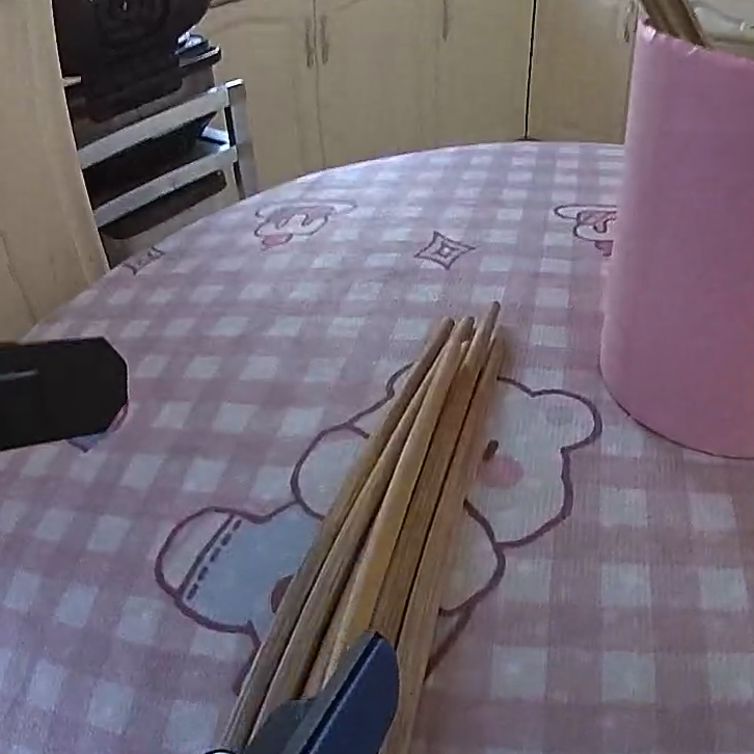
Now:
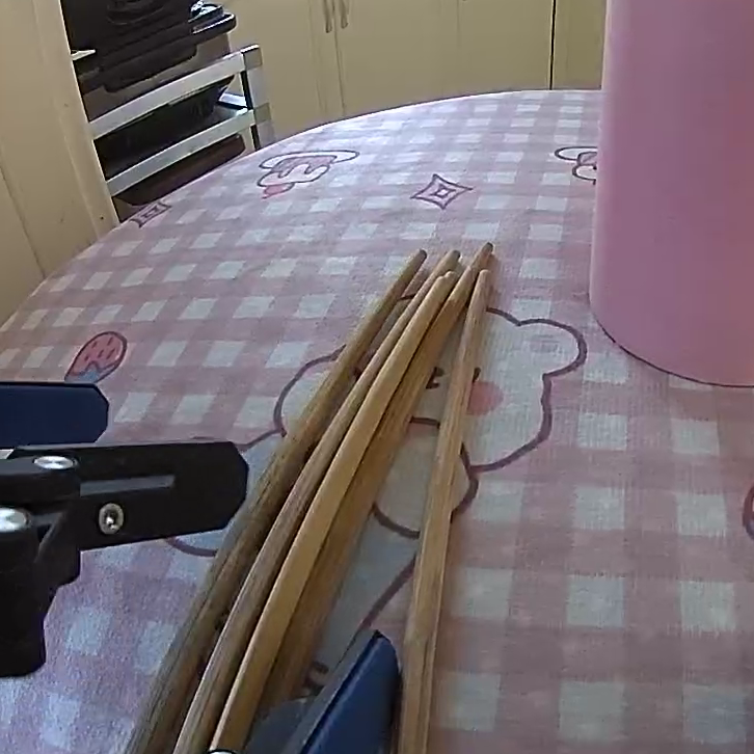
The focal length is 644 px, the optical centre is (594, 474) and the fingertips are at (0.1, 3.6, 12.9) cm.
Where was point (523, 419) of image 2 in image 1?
[545, 494]
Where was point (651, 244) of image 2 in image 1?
[670, 320]
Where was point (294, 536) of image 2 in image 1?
[331, 618]
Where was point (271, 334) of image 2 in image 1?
[282, 399]
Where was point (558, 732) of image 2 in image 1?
out of view
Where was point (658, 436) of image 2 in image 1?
[677, 511]
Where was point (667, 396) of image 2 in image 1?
[682, 469]
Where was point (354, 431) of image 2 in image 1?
[386, 509]
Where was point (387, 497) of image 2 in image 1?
[421, 576]
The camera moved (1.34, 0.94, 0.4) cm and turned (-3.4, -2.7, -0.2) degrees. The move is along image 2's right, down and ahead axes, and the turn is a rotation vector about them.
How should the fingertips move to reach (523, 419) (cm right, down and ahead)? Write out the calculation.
In image 1: (545, 494)
Lens distortion: small
Corrected for the turn = (545, 494) rotated by (3.4, 2.7, 0.2) degrees = (575, 456)
Parallax in x = 575 - 523 = 52 px
Pixels from centre = 575 - 594 = -19 px
Depth = (focal length * move right - pixels from centre * move ahead) / parallax = (644 * 1.34 - (-19) * 0.4) / 52 = (862.96 - (-7.6)) / 52 = 870.56 / 52 = 16.7 cm
Right of the camera = (x - centre x) * depth / focal length = (523 - 594) * 16.7 / 644 = -1.8 cm
Down from the camera = (y - centre y) * depth / focal length = (419 - 474) * 16.7 / 644 = -1.4 cm
From the fingertips = (right, down, depth) - fingertips = (-1.8, -1.4, 16.7) - (0.1, 3.6, 12.9) = (-1.9, -5.0, 3.8) cm
Would closing now pinch that exact spot? no
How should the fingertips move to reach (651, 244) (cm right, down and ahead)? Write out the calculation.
In image 1: (670, 320)
Lens distortion: small
Corrected for the turn = (670, 320) rotated by (3.4, 2.7, 0.2) degrees = (703, 278)
Parallax in x = 703 - 651 = 52 px
Pixels from centre = 703 - 594 = 109 px
Depth = (focal length * move right - pixels from centre * move ahead) / parallax = (644 * 1.34 - 109 * 0.4) / 52 = (862.96 - 43.6) / 52 = 819.36 / 52 = 15.8 cm
Right of the camera ≈ 1.5 cm
Down from the camera ≈ -5.9 cm
From the fingertips = (right, down, depth) - fingertips = (1.5, -5.9, 15.8) - (0.1, 3.6, 12.9) = (1.4, -9.5, 2.9) cm
Would closing now pinch that exact spot? no
